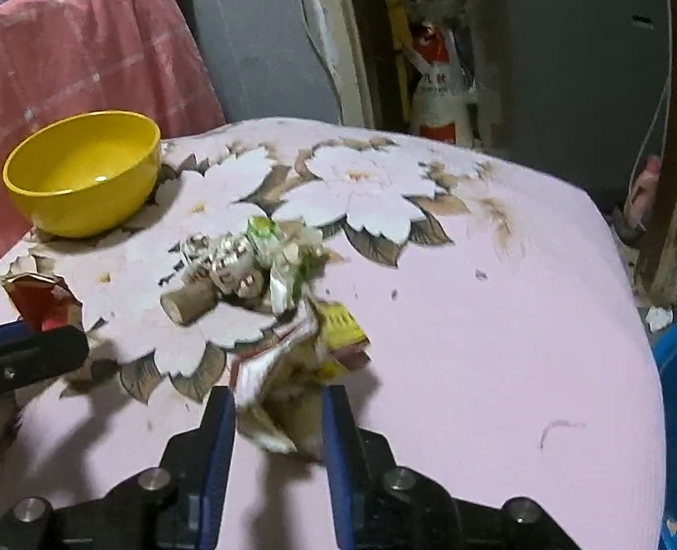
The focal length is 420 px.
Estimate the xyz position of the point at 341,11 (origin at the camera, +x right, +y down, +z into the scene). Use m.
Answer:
(0.021, -0.429, 0.580)

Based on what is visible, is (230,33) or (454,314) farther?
(230,33)

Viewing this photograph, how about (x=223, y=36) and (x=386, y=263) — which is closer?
(x=386, y=263)

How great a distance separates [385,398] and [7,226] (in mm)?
359

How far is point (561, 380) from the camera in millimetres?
163

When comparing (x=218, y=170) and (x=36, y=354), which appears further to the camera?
(x=218, y=170)

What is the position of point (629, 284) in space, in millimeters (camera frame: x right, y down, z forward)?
(191, 3, 221)

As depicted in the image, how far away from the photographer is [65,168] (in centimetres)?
32.2

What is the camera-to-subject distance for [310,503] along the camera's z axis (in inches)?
5.30

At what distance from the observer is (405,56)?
139.3 centimetres

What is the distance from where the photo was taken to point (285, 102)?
2.255 feet

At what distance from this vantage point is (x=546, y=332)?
183 mm

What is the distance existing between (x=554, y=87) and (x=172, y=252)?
3.335ft

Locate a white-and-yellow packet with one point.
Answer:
[296,362]

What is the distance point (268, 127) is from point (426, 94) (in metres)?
1.275

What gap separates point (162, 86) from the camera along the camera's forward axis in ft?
1.626

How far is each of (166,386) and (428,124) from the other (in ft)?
5.070

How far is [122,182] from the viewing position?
26.6 centimetres

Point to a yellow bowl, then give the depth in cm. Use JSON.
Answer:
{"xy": [83, 173], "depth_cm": 33.3}
